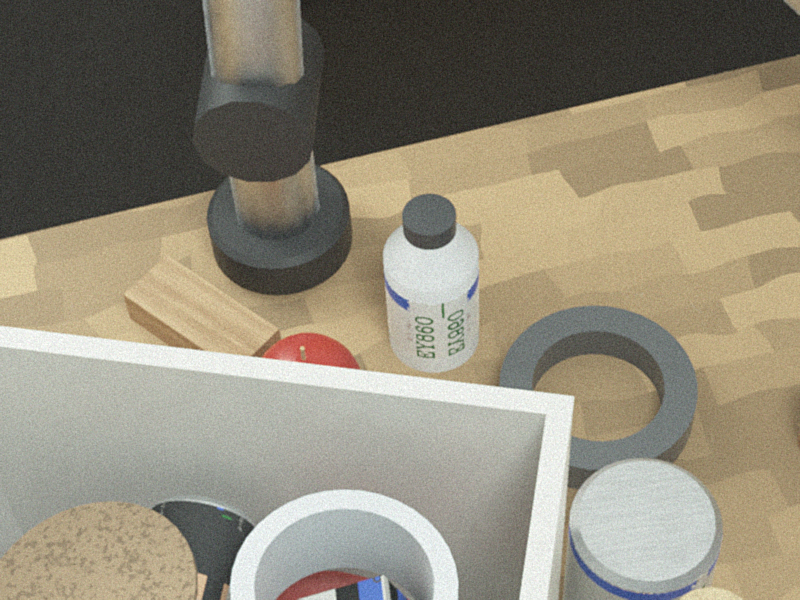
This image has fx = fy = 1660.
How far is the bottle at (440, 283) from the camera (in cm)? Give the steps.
True size ≈ 5.3 cm
Edge pixels: (385, 283), (478, 283)
Size in pixels = 478 - 385 = 93 px
Depth = focal length × true size / size in pixels = 1660 × 5.3 / 93 = 94.6 cm
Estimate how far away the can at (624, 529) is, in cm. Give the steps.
True size ≈ 7.3 cm
Edge pixels: (569, 529), (722, 529)
Size in pixels = 722 - 569 = 153 px
Depth = focal length × true size / size in pixels = 1660 × 7.3 / 153 = 79.2 cm
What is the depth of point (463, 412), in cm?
72.4
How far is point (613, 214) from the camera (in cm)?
106.0
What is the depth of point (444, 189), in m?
1.079
